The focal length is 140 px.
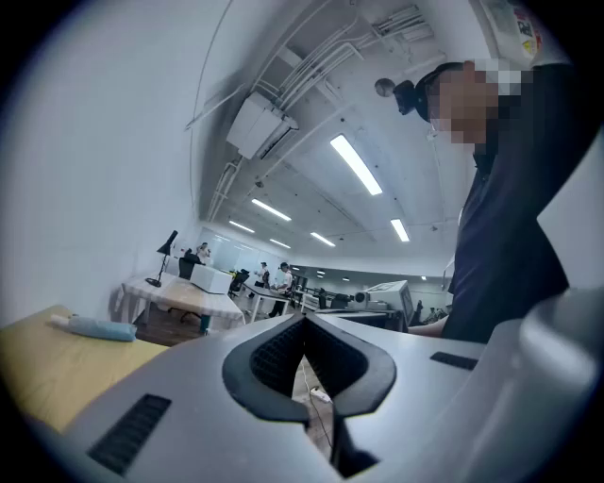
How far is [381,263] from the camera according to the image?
4.829 metres

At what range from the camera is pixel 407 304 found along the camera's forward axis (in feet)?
0.620

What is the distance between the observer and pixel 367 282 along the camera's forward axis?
5002 millimetres

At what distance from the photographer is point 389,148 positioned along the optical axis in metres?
1.828

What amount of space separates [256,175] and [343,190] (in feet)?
7.406

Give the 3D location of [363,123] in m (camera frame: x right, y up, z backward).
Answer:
(0.856, 1.727, -1.585)

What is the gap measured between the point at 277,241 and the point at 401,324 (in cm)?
581.1

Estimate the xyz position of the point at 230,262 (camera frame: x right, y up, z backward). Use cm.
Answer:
(-269.6, -69.5, -492.2)

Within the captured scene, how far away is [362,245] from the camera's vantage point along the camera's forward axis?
211.32 inches

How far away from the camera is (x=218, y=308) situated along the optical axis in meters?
1.059

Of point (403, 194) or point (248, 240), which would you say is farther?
point (248, 240)

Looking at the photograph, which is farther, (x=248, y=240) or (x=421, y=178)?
(x=248, y=240)

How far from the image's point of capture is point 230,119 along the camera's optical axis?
1.707 meters

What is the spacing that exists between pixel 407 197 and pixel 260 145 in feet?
10.205

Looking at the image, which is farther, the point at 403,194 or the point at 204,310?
the point at 403,194

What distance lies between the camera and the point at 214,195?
3.434m

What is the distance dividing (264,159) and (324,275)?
4.694 m
